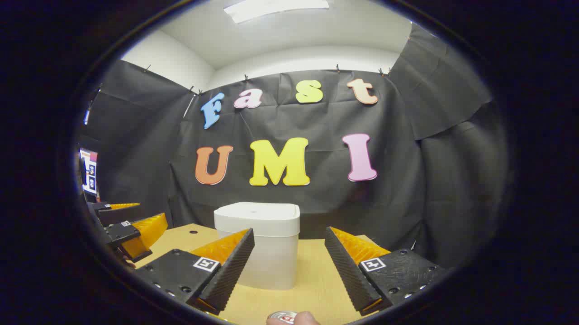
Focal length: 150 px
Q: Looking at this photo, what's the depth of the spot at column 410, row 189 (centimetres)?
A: Looks like 60.6 cm.
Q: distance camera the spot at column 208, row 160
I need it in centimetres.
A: Around 87.0 cm.
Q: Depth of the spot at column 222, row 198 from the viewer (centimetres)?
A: Estimated at 80.0 cm.
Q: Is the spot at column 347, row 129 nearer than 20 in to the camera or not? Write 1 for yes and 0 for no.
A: 0
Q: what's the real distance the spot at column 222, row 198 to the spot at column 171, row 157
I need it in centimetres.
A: They're about 60.7 cm apart.
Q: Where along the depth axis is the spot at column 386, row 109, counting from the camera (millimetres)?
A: Around 682 mm.
